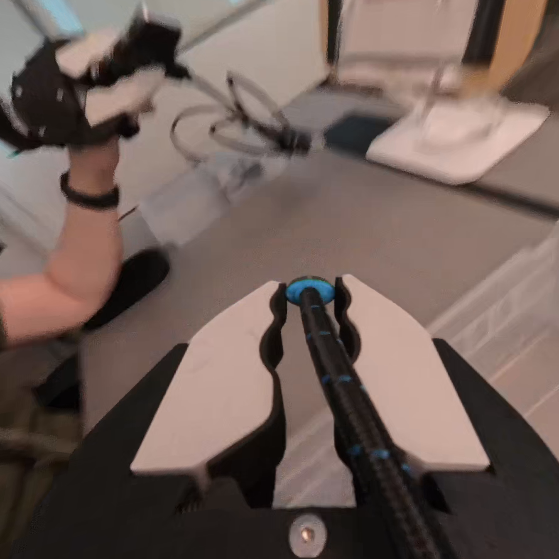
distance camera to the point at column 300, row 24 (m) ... 2.97
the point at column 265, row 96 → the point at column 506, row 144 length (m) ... 2.78
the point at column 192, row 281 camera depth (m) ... 0.57
